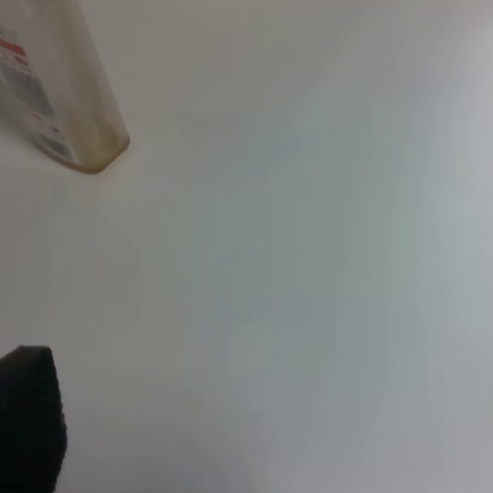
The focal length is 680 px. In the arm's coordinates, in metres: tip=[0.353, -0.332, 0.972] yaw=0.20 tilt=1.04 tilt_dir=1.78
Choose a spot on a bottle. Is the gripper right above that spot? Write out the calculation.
Bottle: pixel (44, 73)
Spot straight below the gripper: below the image
Offset right in the image ≈ -0.148 m
Offset up in the image ≈ 0.237 m
Image right, in the arm's axes = (cos(yaw), sin(yaw)) = (cos(0.20), sin(0.20)) = (0.980, 0.199)
Image up, in the arm's axes = (-sin(yaw), cos(yaw)) = (-0.199, 0.980)
Move = offset right × image right + offset up × image up = -0.148 × (0.980, 0.199) + 0.237 × (-0.199, 0.980) = (-0.192, 0.203) m
New position = tip + move = (0.353, -0.332) + (-0.192, 0.203) = (0.161, -0.129) m
Distance to move = √((-0.192)² + 0.203²) = 0.279 m
Lined up (within 0.02 m)? 0.279 ≥ 0.02, so no
